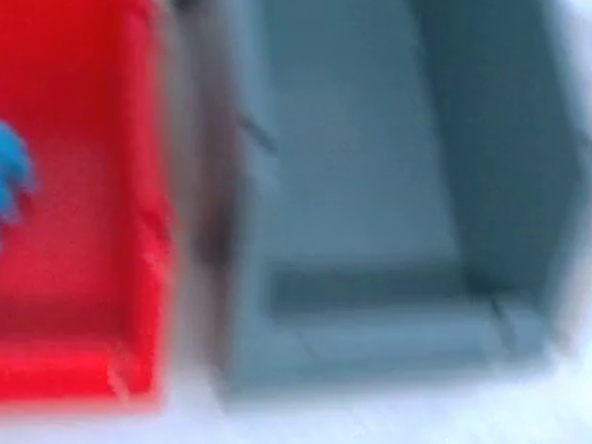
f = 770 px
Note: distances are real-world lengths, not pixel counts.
The straight-line distance between point (273, 10) and point (524, 425) is 26.0 cm.
Of point (524, 425) and point (125, 427), nearest the camera position is point (125, 427).
The camera is separated from point (466, 203) by 40.2 cm.
The segment joining point (466, 203) and point (511, 392) has a length of 10.3 cm.
The 3D distance between point (111, 277) and point (139, 388) comes to 6.5 cm.
The estimated depth of point (111, 277) from the camera is 35.1 cm.
Point (139, 388) appears at a camera distance of 30.3 cm.
